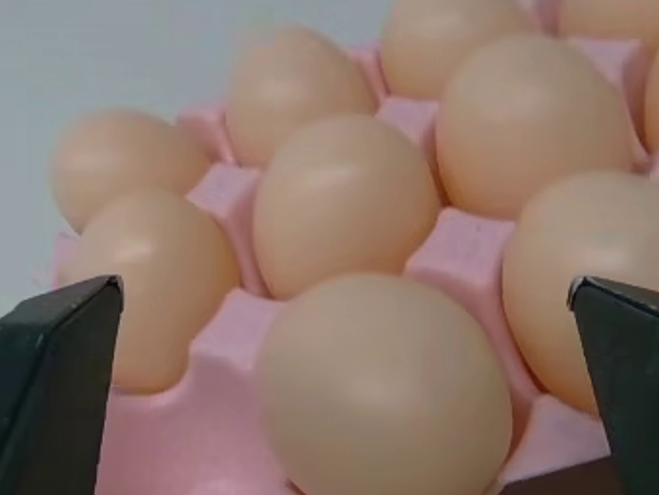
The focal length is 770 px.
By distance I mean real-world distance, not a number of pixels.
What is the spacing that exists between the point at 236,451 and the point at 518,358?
5.6cm

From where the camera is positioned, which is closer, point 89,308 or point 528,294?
point 89,308

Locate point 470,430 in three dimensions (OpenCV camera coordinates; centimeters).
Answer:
(2.1, 2.7, 11.4)

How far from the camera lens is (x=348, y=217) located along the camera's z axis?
0.152 metres

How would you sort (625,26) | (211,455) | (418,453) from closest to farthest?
(418,453), (211,455), (625,26)

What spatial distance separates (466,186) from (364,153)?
0.022 metres

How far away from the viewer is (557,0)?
0.208 m

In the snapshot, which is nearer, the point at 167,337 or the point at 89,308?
the point at 89,308

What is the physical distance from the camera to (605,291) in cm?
9.9

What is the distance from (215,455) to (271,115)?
0.274 ft

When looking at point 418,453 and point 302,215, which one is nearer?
point 418,453

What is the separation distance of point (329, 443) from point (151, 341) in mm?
55

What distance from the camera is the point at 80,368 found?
8.1cm

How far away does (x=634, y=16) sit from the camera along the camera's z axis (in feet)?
0.595

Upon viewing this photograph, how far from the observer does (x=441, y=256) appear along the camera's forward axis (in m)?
0.146

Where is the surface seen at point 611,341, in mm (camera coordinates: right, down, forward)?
(35, 12, 96)

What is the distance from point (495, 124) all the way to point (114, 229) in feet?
0.269

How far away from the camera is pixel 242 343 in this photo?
14.6cm

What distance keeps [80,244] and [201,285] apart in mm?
30

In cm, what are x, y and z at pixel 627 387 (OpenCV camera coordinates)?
(3.5, 1.7, 9.2)

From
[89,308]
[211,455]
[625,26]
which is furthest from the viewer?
[625,26]

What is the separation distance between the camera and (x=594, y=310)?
10.2cm

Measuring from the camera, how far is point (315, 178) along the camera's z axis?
0.155 m
